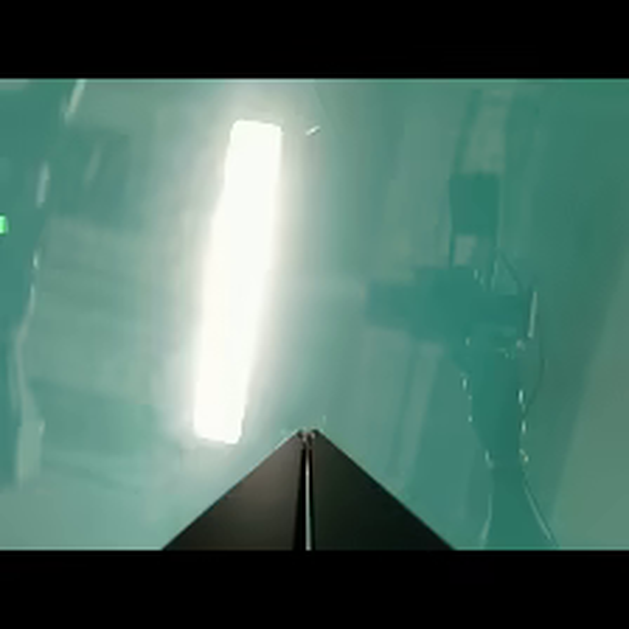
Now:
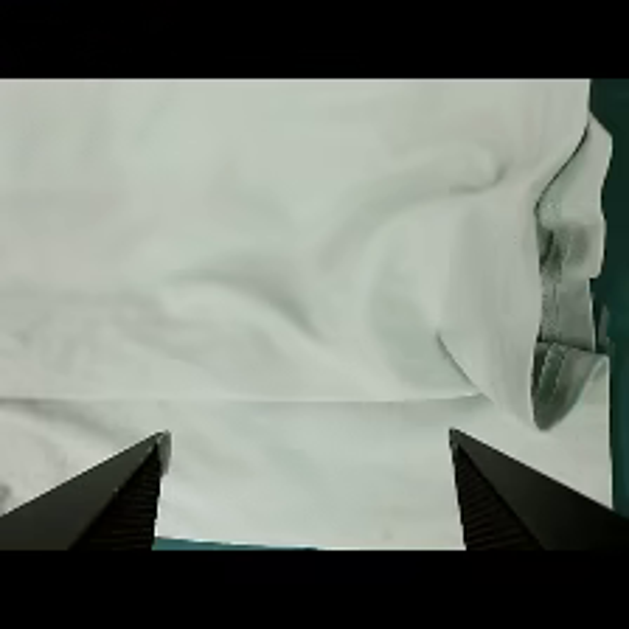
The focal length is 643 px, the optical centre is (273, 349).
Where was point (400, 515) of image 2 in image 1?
out of view
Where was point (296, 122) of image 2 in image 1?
out of view
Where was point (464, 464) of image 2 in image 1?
on the gripper
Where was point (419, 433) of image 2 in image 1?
out of view
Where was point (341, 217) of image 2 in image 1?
out of view
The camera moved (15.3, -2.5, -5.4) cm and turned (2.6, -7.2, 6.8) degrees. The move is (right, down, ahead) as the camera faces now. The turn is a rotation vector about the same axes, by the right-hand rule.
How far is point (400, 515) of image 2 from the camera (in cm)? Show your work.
In image 1: out of view, so can't triangulate
Estimated depth ≈ 34.0 cm
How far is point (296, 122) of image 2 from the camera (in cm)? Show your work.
In image 1: out of view, so can't triangulate
Estimated depth ≈ 31.5 cm
